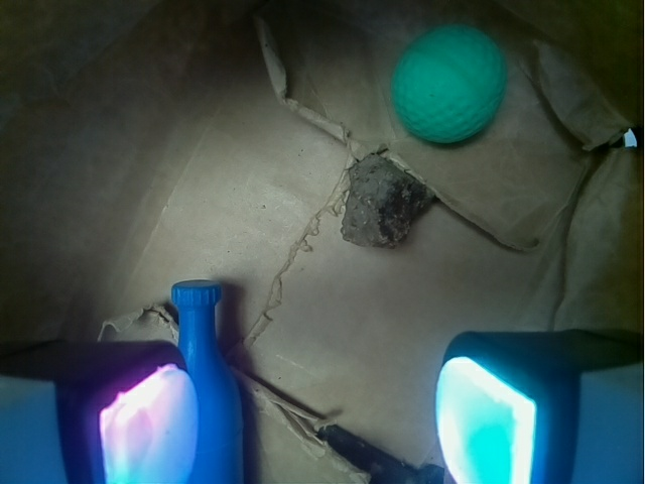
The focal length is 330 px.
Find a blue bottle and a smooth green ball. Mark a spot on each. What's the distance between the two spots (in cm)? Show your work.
Blue bottle: at (209, 383), depth ≈ 12.0 cm
Smooth green ball: at (449, 84), depth ≈ 10.6 cm
Offset in the image plane ≈ 13.2 cm
Depth offset = 12.0 − 10.6 = 1.4 cm
Total distance = √(offset in the image plane² + depth offset²) = √(13.2² + 1.4²) = 13.3 cm
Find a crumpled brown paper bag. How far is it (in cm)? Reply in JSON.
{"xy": [201, 201], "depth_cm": 14.7}
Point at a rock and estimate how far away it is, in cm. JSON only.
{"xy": [381, 201], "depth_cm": 10.7}
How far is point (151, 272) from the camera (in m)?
0.149
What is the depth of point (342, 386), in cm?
13.9
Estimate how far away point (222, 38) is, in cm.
14.0
